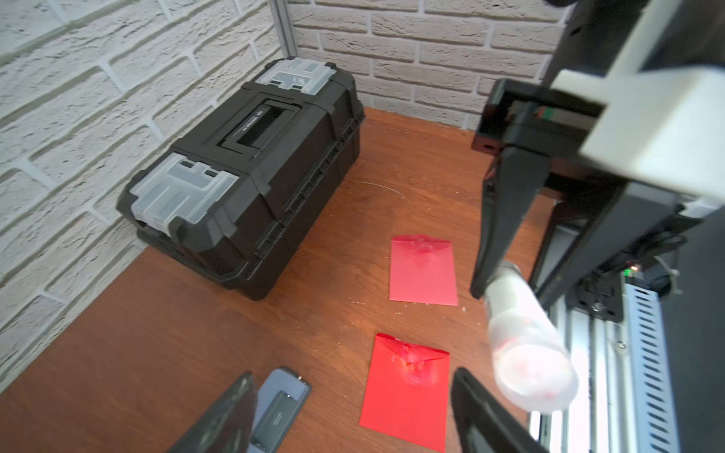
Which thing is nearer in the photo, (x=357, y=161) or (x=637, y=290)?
(x=637, y=290)

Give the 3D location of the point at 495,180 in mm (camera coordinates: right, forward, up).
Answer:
(78, 142, 28)

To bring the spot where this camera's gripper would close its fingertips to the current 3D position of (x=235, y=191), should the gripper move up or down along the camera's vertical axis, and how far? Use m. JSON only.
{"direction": "up", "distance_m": 0.101}

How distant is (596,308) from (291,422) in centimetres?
45.5

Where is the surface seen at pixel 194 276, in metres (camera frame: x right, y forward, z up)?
(-0.312, 0.489, -0.078)

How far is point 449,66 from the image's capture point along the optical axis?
0.567 meters

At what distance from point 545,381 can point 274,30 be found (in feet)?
2.697

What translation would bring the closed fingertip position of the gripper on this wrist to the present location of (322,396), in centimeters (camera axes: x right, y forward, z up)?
(-4.9, 26.8, -16.8)

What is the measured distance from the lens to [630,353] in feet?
1.129

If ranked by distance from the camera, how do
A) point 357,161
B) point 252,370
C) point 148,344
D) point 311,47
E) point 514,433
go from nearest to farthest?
1. point 514,433
2. point 252,370
3. point 148,344
4. point 357,161
5. point 311,47

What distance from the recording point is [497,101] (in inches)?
5.67

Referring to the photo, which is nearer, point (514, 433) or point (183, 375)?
point (514, 433)

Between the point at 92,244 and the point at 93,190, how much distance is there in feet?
0.316

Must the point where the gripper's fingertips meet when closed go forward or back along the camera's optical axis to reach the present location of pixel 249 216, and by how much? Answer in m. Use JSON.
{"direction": "forward", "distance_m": 0.242}

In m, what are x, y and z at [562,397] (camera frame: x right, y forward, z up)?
(0.069, 0.085, -0.052)

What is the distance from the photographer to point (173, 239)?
311mm

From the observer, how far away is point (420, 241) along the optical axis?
18.64 inches

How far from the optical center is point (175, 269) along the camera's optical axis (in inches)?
19.70

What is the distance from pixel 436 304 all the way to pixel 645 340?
0.900 feet

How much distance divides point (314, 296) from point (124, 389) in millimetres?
321

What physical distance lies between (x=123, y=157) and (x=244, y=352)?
1.329ft

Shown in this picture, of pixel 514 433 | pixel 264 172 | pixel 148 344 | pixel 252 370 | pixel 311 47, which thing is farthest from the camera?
pixel 311 47

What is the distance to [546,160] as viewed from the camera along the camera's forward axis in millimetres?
130

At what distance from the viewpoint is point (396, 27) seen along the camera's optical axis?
560mm

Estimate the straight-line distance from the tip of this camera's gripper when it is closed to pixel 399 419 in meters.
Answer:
0.310

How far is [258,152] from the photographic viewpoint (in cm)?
37.6

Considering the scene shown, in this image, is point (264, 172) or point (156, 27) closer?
point (264, 172)
